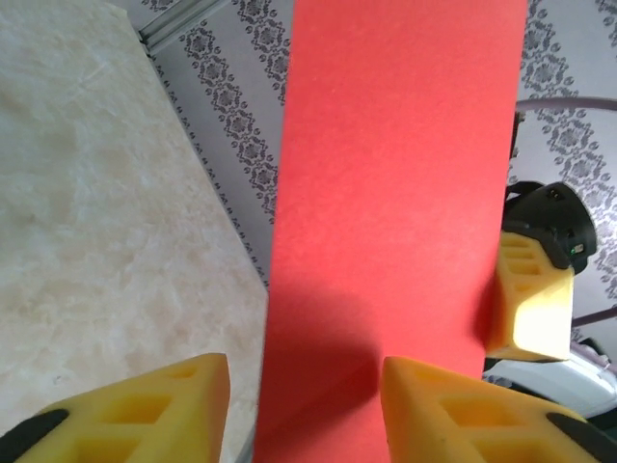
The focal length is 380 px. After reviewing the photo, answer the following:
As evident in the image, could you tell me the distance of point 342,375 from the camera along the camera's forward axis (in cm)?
9.9

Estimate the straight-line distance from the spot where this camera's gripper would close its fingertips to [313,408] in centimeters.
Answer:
1.1

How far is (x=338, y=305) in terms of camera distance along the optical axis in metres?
0.097

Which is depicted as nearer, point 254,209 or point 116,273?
point 116,273

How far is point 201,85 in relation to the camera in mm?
766

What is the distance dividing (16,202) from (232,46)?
0.533m

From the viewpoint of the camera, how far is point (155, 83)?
0.684m

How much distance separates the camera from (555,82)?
661 mm

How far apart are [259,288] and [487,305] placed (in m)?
0.637

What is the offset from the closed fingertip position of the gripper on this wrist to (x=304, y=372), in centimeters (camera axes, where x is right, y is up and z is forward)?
(0.0, 0.0, 0.1)

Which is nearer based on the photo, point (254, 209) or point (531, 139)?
point (531, 139)

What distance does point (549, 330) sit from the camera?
0.117m

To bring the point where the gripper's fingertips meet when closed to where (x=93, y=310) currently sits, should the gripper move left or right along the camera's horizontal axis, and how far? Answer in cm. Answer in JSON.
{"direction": "left", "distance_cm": 21.2}

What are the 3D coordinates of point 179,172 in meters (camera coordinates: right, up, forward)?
(-0.207, 0.106, 0.640)

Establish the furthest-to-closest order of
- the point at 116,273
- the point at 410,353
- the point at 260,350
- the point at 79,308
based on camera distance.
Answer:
the point at 260,350, the point at 116,273, the point at 79,308, the point at 410,353

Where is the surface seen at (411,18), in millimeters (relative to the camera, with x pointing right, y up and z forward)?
(29, 57, 99)

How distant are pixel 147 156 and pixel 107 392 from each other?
55.6 centimetres

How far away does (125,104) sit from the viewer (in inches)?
22.55

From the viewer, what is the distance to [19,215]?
0.350 meters

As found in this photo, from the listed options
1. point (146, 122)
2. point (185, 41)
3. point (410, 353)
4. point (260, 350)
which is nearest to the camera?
point (410, 353)

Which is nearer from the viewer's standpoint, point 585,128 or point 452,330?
point 452,330

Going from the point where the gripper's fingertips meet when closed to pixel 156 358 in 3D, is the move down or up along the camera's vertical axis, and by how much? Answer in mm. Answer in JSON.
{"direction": "down", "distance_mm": 107}

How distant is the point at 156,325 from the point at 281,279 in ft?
1.346

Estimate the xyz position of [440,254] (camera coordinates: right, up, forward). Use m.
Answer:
(0.040, -0.006, 0.109)

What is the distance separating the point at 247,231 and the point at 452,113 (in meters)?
0.724

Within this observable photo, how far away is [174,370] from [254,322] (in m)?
0.598

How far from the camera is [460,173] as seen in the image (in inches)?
4.31
